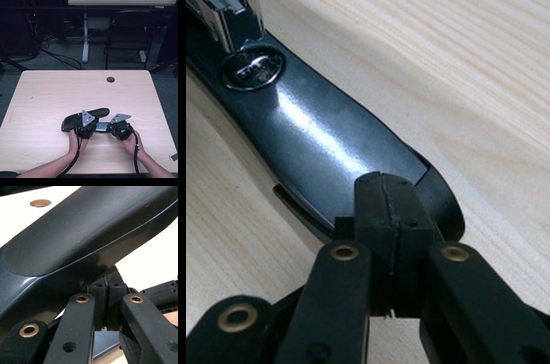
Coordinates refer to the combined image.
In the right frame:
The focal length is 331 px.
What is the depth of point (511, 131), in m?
0.152
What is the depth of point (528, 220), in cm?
13.3
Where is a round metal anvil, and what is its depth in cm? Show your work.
Pixel: (253, 68)
Edges: (223, 74), (283, 64)
Span in the image = √((283 − 223)² + (74 − 64)²) = 61 px
True span ≈ 2.5 cm
Distance = focal length × true span / span in the image = 331 × 2.5 / 61 = 13.6 cm
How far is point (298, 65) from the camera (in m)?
0.141
